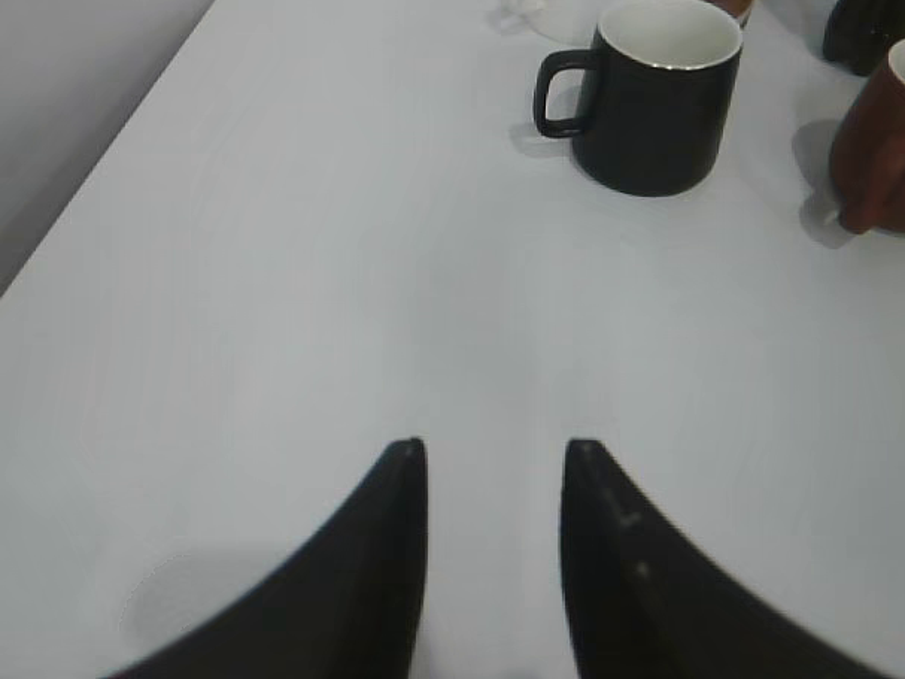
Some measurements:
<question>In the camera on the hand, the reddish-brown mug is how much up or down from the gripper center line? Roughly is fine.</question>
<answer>The reddish-brown mug is 0.01 m up.</answer>
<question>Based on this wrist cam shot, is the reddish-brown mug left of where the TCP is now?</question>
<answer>No</answer>
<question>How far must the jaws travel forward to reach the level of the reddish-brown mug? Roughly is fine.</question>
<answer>Close to 0.28 m.</answer>
